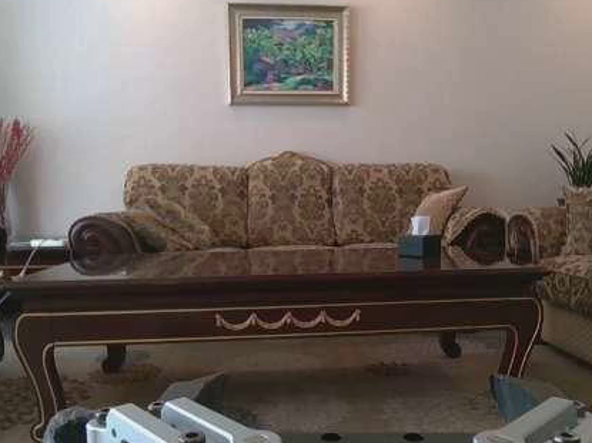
Operator: Say which is more distant from the camera: the surface at 462,190 or the surface at 445,392.
Robot: The surface at 462,190
Operator: Quick one: depth of the surface at 343,214, in m?
Robot: Around 3.48 m
Operator: Please determine how far apart the surface at 519,73 and the surface at 53,181 are. (Unit: m)
Robot: Around 3.22 m
